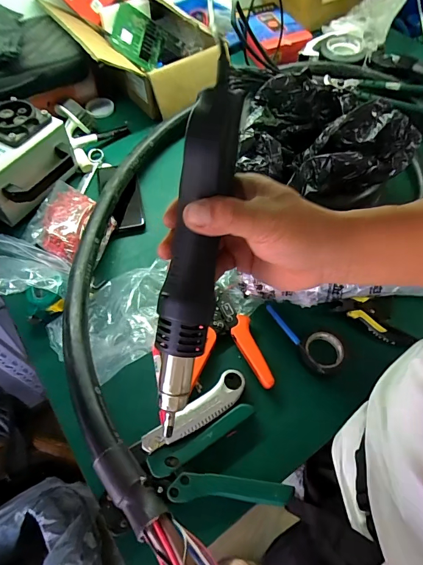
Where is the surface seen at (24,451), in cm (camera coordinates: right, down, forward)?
(-55.3, 50.1, 106.7)

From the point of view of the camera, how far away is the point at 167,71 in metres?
0.719

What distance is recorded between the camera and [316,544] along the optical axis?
0.443m

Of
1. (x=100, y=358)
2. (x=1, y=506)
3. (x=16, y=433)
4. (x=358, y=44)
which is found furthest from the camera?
(x=16, y=433)

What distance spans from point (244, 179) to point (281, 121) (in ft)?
1.344

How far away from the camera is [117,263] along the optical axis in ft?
1.968

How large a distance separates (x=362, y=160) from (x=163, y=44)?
1.678 feet

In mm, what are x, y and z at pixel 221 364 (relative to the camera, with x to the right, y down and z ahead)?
(14, 116, 509)

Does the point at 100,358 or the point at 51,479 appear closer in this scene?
the point at 100,358

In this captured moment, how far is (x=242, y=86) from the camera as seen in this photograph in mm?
670

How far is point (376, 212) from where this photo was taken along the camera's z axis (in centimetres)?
28.0

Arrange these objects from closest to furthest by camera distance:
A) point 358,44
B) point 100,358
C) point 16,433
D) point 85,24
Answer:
point 100,358 → point 85,24 → point 358,44 → point 16,433

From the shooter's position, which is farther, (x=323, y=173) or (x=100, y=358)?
(x=323, y=173)

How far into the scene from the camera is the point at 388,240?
0.885 feet

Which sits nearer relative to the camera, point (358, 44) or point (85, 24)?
point (85, 24)

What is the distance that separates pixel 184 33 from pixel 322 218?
765 mm

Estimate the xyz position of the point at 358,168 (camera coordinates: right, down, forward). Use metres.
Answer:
(0.236, -0.184, 0.579)

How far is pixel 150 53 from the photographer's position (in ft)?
2.478

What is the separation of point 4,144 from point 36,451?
90.6cm

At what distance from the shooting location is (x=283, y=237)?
243mm

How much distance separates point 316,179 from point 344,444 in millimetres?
402

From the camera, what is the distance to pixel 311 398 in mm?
495

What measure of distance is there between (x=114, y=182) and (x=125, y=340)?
0.301 meters
